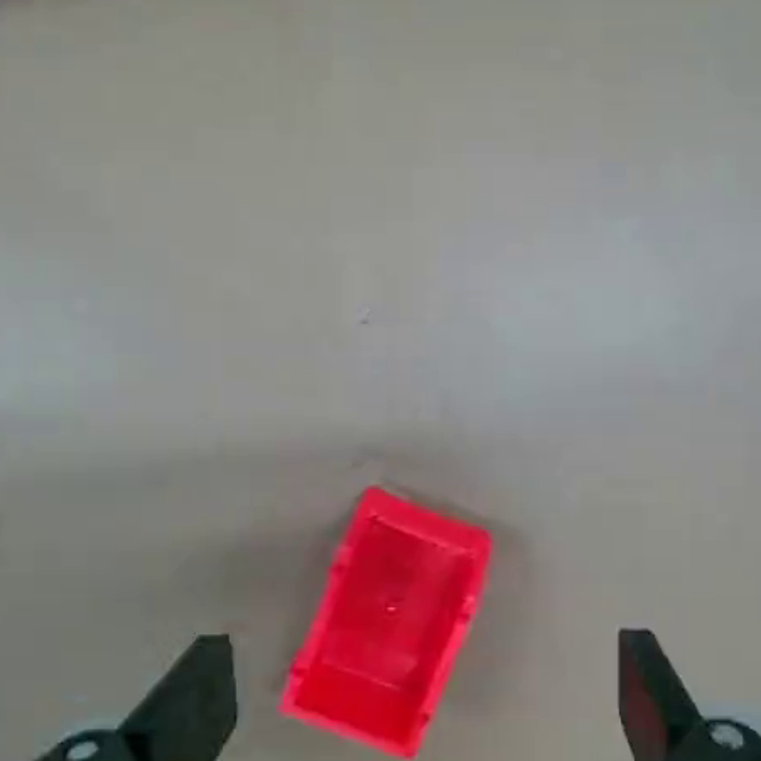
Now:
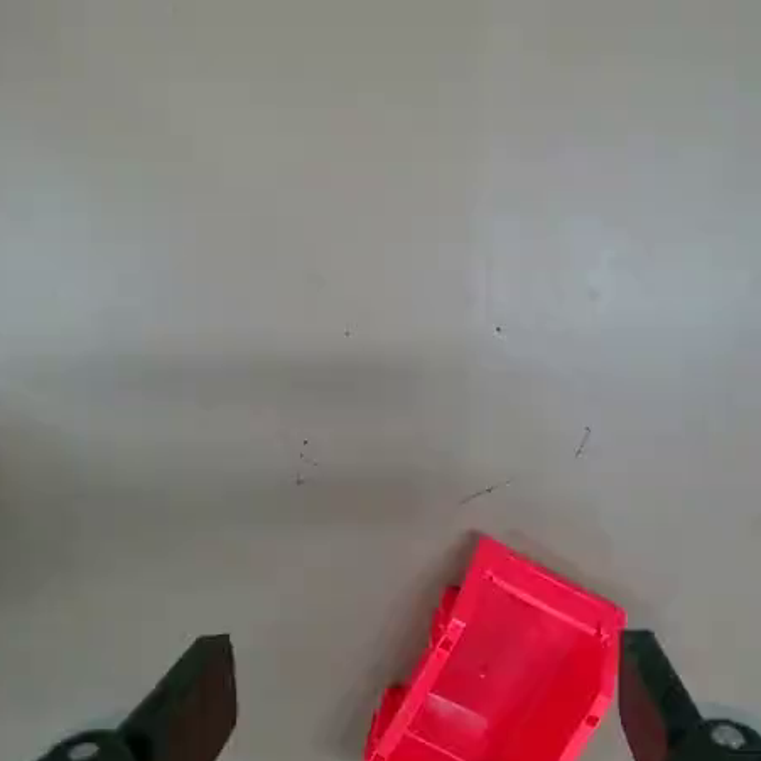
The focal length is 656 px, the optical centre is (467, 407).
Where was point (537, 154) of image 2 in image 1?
[374, 179]
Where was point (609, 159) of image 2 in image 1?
[431, 175]
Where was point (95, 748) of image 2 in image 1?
on the gripper
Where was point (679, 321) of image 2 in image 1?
[506, 295]
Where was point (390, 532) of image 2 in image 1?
[300, 496]
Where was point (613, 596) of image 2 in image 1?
[489, 527]
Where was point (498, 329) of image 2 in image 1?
[363, 320]
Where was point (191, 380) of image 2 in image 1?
[124, 392]
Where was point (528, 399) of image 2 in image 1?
[395, 372]
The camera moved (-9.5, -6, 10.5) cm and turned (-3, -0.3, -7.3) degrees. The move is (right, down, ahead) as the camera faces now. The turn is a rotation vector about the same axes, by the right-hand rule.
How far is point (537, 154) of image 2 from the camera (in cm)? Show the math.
In image 1: (374, 179)
Lens distortion: small
With the camera's turn undone = (374, 179) rotated by (3, 0.3, 7.3) degrees = (408, 130)
Parallax in x = 408 - 537 = -129 px
Pixels from centre = 408 - 467 = -59 px
Depth = (focal length * move right - pixels from centre * move ahead) / parallax = (656 * (-9.5) - (-59) * 10.5) / (-129) = (-6232 - (-619.5)) / (-129) = -5612.5 / (-129) = 43.5 cm
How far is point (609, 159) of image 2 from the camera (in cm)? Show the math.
In image 1: (431, 175)
Lens distortion: small
With the camera's turn undone = (431, 175) rotated by (3, 0.3, 7.3) degrees = (466, 133)
Parallax in x = 466 - 609 = -143 px
Pixels from centre = 466 - 467 = -1 px
Depth = (focal length * move right - pixels from centre * move ahead) / parallax = (656 * (-9.5) - (-1) * 10.5) / (-143) = (-6232 - (-10.5)) / (-143) = -6221.5 / (-143) = 43.5 cm
